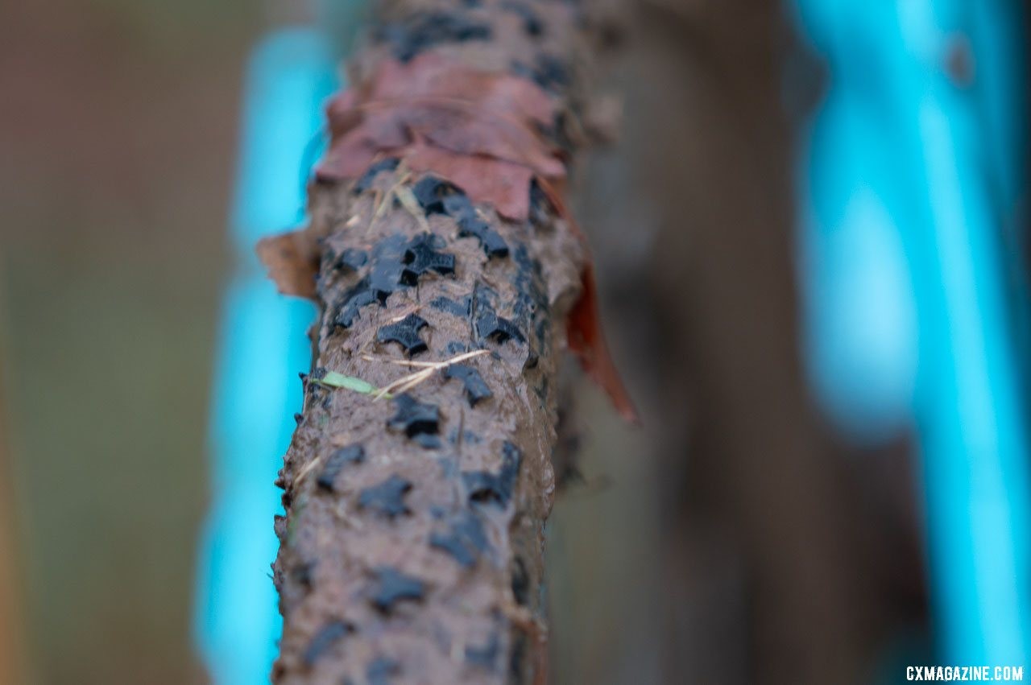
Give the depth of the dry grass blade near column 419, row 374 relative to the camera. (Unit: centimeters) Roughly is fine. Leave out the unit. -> 21
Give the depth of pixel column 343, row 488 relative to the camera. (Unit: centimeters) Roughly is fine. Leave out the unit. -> 20
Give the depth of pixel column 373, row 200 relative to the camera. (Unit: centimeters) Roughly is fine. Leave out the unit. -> 23
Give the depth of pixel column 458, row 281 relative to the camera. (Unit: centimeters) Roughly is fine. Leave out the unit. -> 22
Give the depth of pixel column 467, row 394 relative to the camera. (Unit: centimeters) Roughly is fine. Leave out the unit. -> 21
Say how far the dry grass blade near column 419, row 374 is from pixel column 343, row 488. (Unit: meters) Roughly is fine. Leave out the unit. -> 0.02
